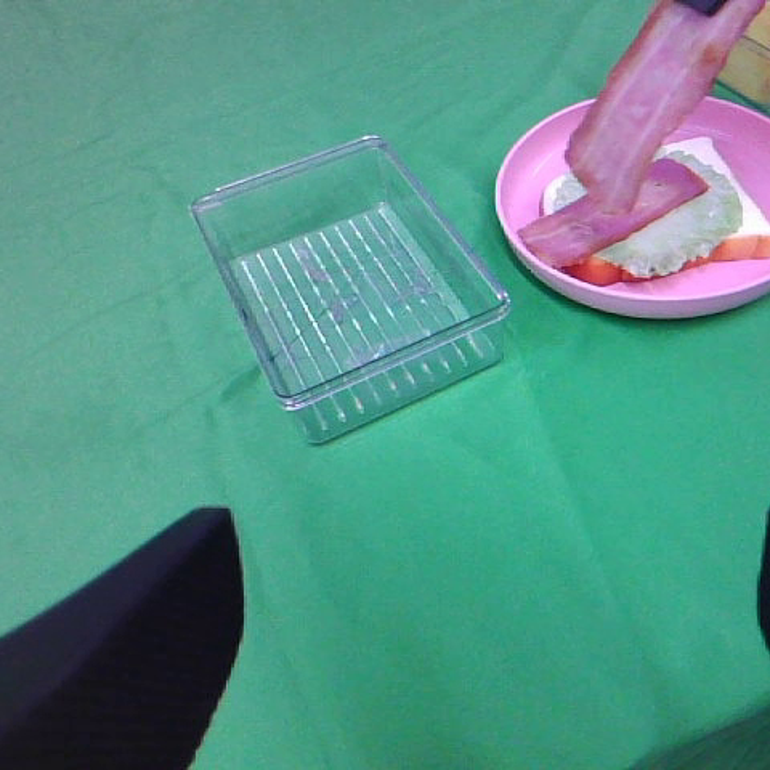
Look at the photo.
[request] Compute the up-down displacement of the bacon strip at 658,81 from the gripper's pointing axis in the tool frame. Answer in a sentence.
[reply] That's 2.2 inches up, gripper frame.
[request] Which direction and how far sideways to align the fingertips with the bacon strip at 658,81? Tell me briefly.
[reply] Best guess: 3.4 inches to the right.
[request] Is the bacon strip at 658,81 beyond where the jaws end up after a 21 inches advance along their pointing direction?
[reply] No.
